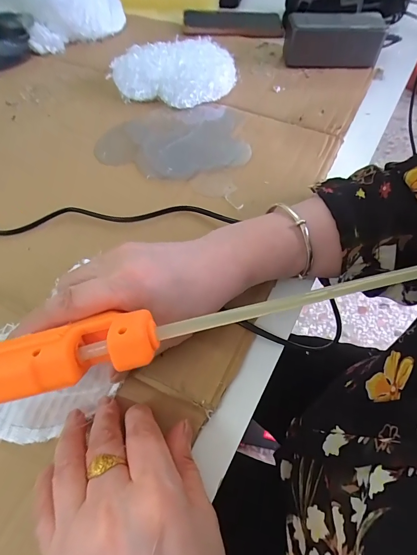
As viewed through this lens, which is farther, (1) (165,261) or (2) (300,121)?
(2) (300,121)

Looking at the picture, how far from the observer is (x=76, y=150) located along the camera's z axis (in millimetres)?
389

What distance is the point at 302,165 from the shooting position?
37.3cm

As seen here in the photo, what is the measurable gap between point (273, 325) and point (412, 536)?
150mm

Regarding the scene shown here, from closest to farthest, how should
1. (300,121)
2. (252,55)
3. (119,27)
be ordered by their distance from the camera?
(300,121)
(252,55)
(119,27)

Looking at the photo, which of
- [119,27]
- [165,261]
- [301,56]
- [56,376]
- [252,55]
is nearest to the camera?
[56,376]

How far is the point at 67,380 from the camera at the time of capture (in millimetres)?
159

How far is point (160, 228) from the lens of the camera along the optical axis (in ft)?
1.061

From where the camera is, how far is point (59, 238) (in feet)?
1.041

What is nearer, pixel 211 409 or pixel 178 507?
pixel 178 507

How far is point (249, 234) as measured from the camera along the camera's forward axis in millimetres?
244

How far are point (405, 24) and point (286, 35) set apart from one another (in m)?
0.185

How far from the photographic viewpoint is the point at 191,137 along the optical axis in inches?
15.65

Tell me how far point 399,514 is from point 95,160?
39.9 cm

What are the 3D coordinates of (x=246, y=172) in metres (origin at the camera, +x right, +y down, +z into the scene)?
(0.041, -0.113, 0.365)

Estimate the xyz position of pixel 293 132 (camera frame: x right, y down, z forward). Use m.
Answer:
(0.103, -0.176, 0.408)

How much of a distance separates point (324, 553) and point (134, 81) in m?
0.522

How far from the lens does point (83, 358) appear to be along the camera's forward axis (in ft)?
0.554

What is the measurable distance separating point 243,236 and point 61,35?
0.534m

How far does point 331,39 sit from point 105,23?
0.365 meters

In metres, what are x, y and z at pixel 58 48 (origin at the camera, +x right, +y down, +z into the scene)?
(-0.241, -0.370, 0.543)

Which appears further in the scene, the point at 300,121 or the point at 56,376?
the point at 300,121

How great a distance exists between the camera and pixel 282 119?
0.423 meters
